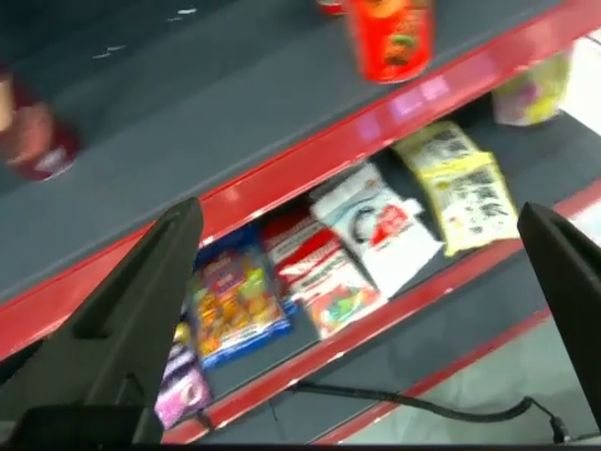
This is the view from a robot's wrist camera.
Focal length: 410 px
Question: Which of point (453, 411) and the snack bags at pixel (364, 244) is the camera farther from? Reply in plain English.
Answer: Point (453, 411) sits farther back.

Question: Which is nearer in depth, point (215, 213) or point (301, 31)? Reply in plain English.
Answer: Point (215, 213) sits closer.

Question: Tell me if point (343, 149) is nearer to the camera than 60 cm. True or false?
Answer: true

